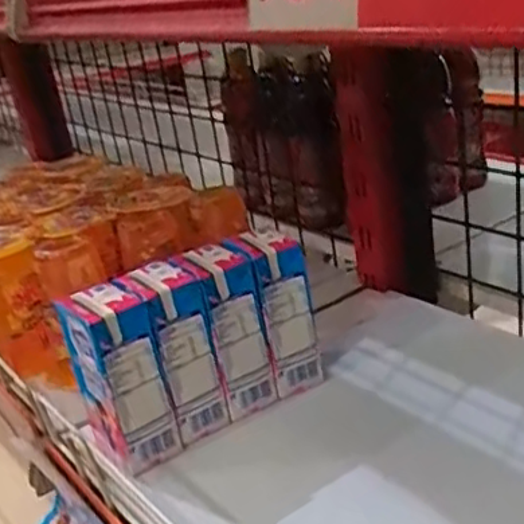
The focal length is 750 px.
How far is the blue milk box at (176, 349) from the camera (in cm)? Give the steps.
Opposite edges: (152, 262), (218, 429)
True span ≈ 12.1 cm
Span in pixels = √((218 - 152)² + (429 - 262)²) = 180 px
Depth = focal length × true span / span in pixels = 750 × 12.1 / 180 = 50.4 cm
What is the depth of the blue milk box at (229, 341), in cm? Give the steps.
Opposite edges: (208, 245), (265, 407)
True span ≈ 12.0 cm
Span in pixels = √((265 - 208)² + (407 - 245)²) = 172 px
Depth = focal length × true span / span in pixels = 750 × 12.0 / 172 = 52.3 cm
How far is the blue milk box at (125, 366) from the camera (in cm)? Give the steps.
Opposite edges: (95, 286), (149, 467)
True span ≈ 12.1 cm
Span in pixels = √((149 - 95)² + (467 - 286)²) = 189 px
Depth = focal length × true span / span in pixels = 750 × 12.1 / 189 = 48.0 cm
